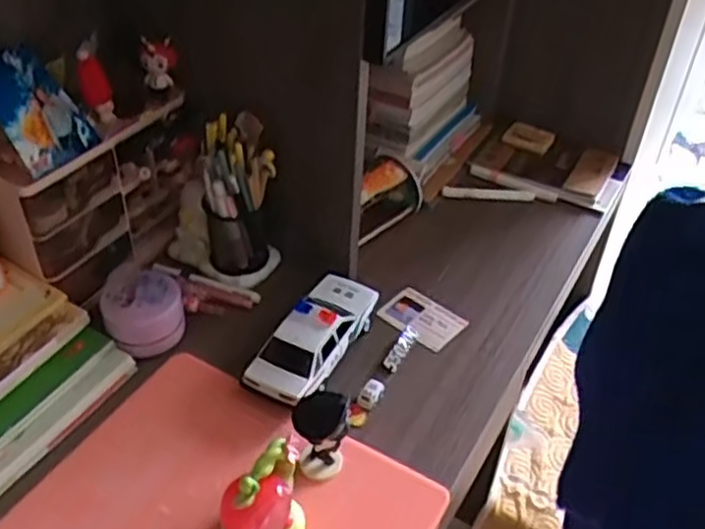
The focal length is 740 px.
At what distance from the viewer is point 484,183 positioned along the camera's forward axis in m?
1.029

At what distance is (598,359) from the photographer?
1.311ft

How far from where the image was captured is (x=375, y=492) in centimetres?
67.7

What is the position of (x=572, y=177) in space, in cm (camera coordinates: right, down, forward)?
(30.2, -11.9, 102.6)

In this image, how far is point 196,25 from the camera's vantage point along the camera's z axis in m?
0.775

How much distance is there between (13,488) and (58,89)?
0.383 meters

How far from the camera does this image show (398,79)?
36.90 inches

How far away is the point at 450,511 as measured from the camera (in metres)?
0.669

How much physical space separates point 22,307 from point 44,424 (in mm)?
124

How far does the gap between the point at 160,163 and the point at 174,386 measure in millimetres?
259

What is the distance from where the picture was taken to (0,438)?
0.680m

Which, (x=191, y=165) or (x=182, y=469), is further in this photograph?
(x=191, y=165)

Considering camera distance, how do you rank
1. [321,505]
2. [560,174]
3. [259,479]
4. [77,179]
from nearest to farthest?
[259,479] < [321,505] < [77,179] < [560,174]

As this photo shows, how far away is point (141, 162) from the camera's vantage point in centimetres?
81.4

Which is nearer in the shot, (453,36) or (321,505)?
(321,505)

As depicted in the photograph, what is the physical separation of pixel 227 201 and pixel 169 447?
0.263 metres

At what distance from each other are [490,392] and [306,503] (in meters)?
0.232

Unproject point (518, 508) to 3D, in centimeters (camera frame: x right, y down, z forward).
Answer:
(21.7, 31.9, 98.0)

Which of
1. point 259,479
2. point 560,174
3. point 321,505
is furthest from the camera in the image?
point 560,174

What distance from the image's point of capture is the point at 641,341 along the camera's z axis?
37.8cm

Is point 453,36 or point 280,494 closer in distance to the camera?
point 280,494

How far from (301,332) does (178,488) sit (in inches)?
7.28

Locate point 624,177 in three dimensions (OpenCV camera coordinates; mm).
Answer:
(376, -120, 1033)
